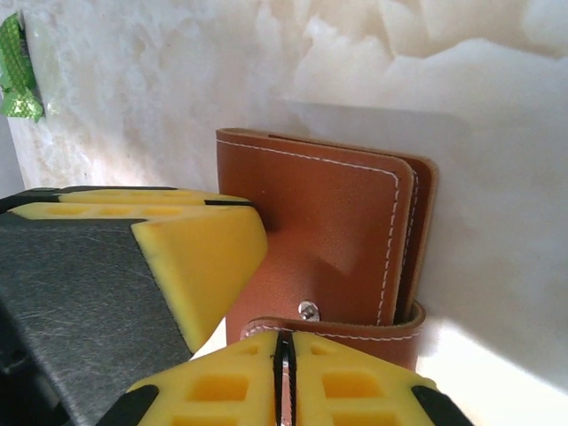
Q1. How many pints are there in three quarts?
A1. There are six pints in three quarts.

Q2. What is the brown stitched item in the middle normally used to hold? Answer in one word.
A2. Cards

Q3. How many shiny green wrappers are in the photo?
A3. There is one shiny green wrapper.

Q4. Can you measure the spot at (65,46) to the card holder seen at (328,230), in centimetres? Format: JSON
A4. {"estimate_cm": 24.6}

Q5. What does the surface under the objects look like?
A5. It is a pale, cream-coloured surface with a marble-like pattern.

